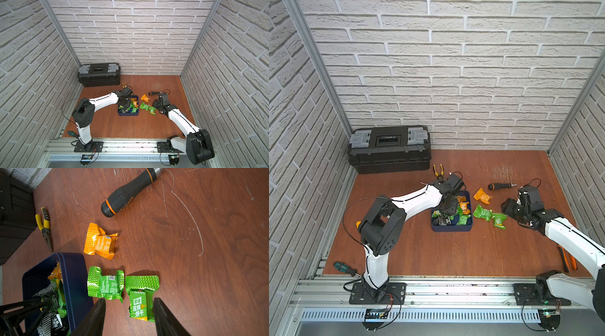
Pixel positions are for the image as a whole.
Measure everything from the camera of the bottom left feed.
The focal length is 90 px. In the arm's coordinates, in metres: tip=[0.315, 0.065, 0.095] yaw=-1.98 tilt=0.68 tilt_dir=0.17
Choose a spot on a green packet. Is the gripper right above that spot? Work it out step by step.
Green packet: at (140, 298)
Going straight down, the gripper lands at: (148, 287)
Offset right in the image ≈ -0.013 m
Offset up in the image ≈ -0.019 m
Image right, in the arm's axes = (cos(yaw), sin(yaw)) = (cos(-1.98), sin(-1.98)) = (-0.398, -0.917)
Image up, in the arm's axes = (-sin(yaw), cos(yaw)) = (0.917, -0.398)
Move = offset right · image right + offset up · image up = -0.013 · (-0.398, -0.917) + (-0.019) · (0.917, -0.398) = (-0.012, 0.019) m
New position = tip + move = (0.315, 0.065) + (-0.012, 0.019) = (0.303, 0.084) m
Length of the move = √((-0.012)² + 0.019²) = 0.022 m
Lined up (within 0.02 m)? 0.022 ≥ 0.02, so no
